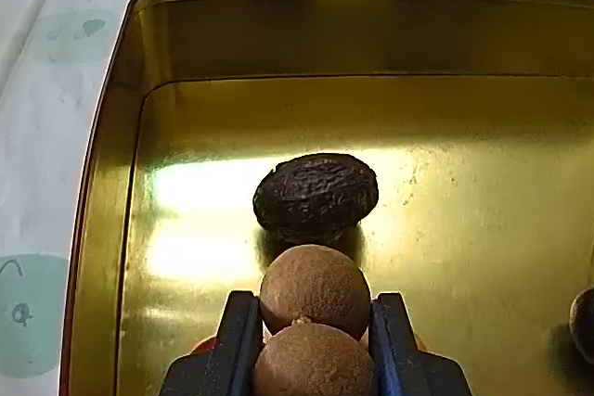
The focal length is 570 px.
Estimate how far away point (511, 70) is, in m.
0.246
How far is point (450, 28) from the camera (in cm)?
22.6
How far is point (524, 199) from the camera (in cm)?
20.4
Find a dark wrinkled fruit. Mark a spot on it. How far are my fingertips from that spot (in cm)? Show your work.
Where the fingertips would meet: at (311, 309), depth ≈ 13.1 cm
Dark wrinkled fruit: at (311, 199), depth ≈ 16.4 cm
Ahead = object depth − fingertip depth = 16.4 − 13.1 = 3.3 cm
Right of the fingertips ≈ 0.0 cm
Down from the fingertips ≈ -2.3 cm
Total distance = √(ahead² + right² + down²) = √(3.3² + 0.0² + (-2.3)²) = 4.0 cm
